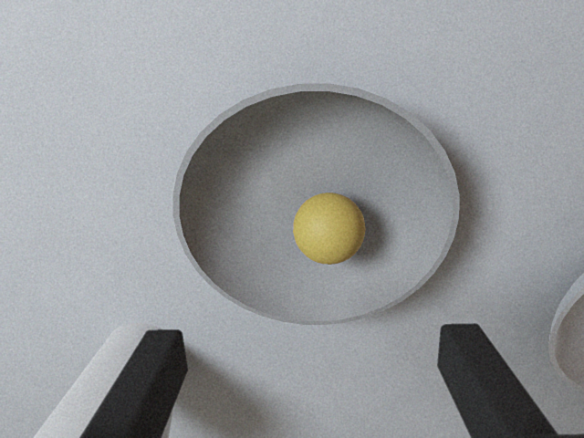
Is the separation between the bowl at column 298, row 161 and the camera under 100 millimetres? Answer in JSON.
Answer: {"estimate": false}
Is the separation between the ball at column 328, row 228 and the camera under 100 millimetres? Answer in JSON.
Answer: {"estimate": false}
Is the separation between the spot at column 406, row 118 and the camera under 260 millimetres? Answer in JSON.
Answer: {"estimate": true}
Is the separation between the spot at column 369, row 190 and the camera under 100 millimetres? Answer in JSON.
Answer: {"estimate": false}
Is the separation between the spot at column 449, row 206 and the camera under 290 millimetres? Answer in JSON.
Answer: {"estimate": true}
Is the separation between the spot at column 503, row 227 and the camera under 300 millimetres? Answer in JSON.
Answer: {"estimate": true}
The spot at column 172, row 275 or the spot at column 565, row 396, which one's closer? Answer in JSON.
Answer: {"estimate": "spot at column 172, row 275"}
the depth at the spot at column 277, row 395? (in mm) Answer in JSON.
Answer: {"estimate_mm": 319}
